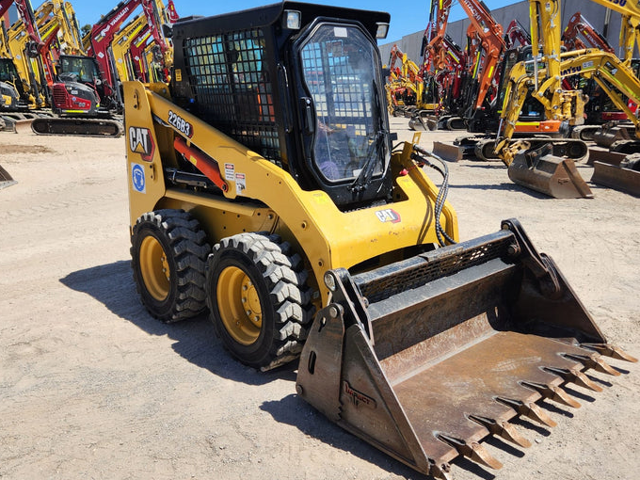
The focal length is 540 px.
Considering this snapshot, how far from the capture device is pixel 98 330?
174 inches

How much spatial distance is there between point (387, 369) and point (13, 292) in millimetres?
3921

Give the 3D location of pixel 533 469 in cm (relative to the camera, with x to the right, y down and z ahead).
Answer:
(105, 113, 266)

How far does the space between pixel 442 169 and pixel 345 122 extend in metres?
0.83

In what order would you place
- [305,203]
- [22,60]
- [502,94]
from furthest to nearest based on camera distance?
[22,60] → [502,94] → [305,203]

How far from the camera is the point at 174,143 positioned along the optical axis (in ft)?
14.4

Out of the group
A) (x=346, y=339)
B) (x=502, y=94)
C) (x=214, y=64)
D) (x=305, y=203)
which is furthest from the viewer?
(x=502, y=94)

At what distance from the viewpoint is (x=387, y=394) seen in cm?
262

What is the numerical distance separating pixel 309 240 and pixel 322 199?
0.33m

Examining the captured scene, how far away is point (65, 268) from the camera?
19.5ft

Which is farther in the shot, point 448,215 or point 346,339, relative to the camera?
point 448,215

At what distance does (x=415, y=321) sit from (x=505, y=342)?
77 cm

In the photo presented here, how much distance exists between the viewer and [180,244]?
162 inches

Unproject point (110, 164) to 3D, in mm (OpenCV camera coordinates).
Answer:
(-4903, -1785, 12737)

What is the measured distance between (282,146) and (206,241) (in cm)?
116

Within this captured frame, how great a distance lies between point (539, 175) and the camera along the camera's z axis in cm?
927

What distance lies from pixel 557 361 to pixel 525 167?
23.4 ft

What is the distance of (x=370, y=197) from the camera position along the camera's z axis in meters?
4.02

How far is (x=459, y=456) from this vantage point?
2753 mm

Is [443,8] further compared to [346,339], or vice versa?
[443,8]

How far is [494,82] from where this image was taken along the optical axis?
1747 centimetres

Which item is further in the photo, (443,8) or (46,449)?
(443,8)

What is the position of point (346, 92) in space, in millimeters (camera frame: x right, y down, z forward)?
(195, -1066, 3859)
